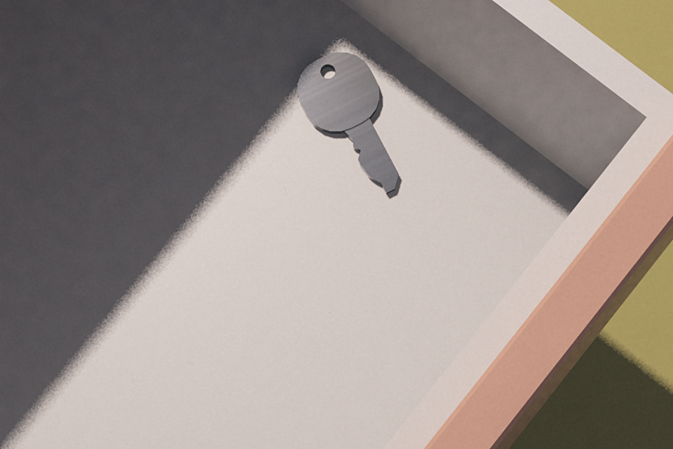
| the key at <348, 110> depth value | 65.0cm |
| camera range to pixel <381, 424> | 63.6cm |
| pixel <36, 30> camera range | 65.8cm |
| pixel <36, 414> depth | 63.7cm |
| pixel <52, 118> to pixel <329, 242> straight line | 8.1cm |
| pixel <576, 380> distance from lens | 77.8cm |
